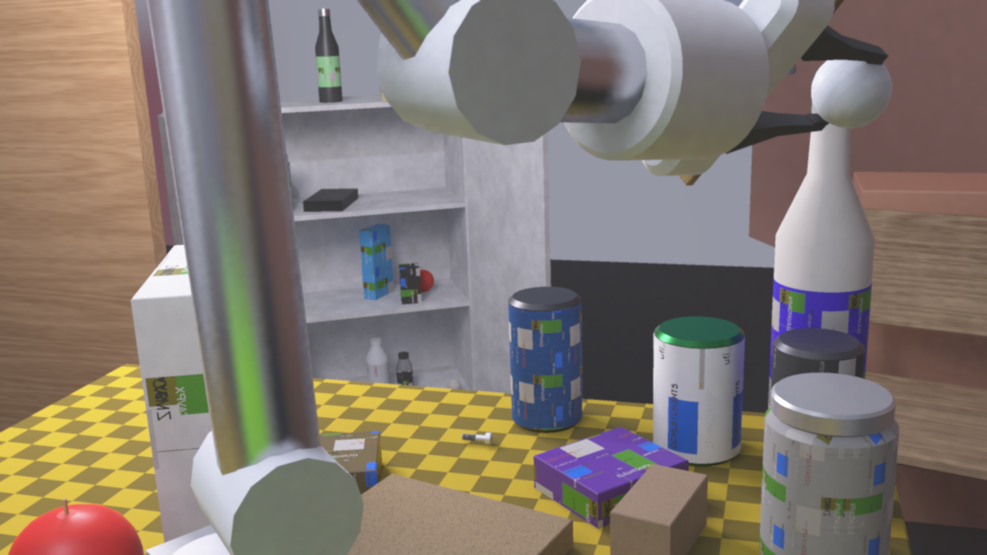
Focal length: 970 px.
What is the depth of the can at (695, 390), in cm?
78.5
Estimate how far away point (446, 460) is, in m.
0.829
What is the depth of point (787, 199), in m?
5.198
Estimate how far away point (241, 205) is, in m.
0.334
